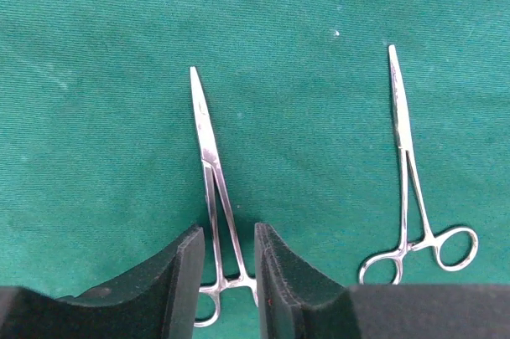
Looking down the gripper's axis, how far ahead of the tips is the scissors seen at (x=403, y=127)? 0.029 meters.
